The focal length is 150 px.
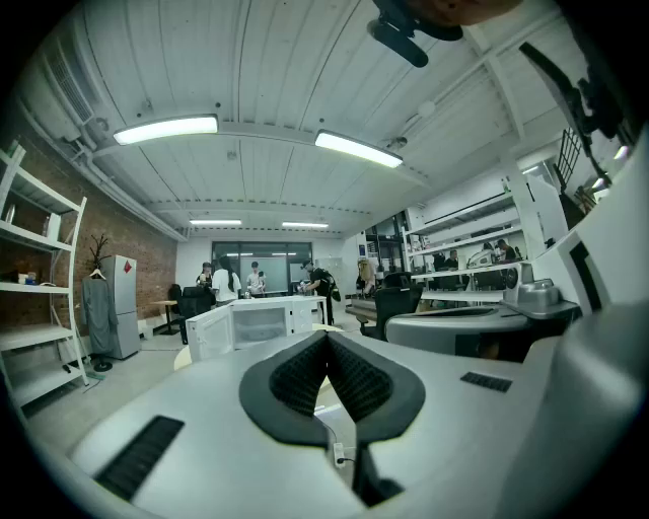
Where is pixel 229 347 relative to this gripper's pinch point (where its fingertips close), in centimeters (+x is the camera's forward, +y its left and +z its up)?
(49.4, 46.6, -37.7)

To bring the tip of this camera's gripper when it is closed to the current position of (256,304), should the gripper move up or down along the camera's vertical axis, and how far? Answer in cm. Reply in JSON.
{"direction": "down", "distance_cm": 19.5}

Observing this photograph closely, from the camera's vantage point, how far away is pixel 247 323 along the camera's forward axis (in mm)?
720

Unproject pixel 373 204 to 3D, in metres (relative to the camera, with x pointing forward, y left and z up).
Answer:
(3.695, -1.232, 1.367)

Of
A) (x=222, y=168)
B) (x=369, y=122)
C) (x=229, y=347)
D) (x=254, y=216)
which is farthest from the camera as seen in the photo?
(x=254, y=216)

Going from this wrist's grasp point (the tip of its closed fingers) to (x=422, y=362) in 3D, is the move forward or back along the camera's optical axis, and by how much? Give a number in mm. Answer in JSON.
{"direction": "back", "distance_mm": 57}

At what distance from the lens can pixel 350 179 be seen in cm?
267.7

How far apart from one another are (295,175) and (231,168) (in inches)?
42.13

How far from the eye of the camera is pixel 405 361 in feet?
0.18

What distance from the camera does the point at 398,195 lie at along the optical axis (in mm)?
3214

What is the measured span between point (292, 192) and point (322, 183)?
2.158 feet

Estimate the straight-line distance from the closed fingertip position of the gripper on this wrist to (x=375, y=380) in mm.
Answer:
55

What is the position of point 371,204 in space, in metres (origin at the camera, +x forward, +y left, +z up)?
(3.686, -1.175, 1.361)

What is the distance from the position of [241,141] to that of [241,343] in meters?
2.27

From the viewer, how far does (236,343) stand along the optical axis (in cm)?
67.4

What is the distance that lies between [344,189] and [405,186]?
1304 mm

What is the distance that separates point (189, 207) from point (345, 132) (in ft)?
11.04

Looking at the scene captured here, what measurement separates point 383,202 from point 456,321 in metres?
4.03

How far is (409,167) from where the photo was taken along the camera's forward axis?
2289 mm

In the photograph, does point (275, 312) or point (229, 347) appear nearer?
point (229, 347)

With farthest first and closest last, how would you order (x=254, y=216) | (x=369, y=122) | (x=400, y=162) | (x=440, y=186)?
(x=254, y=216) → (x=440, y=186) → (x=400, y=162) → (x=369, y=122)

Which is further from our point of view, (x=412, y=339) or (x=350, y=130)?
(x=350, y=130)

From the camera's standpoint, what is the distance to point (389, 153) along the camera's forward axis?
159.7 cm

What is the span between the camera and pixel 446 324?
0.246ft

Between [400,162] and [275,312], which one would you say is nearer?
[275,312]

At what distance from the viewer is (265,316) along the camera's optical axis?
758 millimetres

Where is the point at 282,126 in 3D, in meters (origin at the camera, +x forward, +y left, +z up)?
(1.462, 0.511, 1.573)
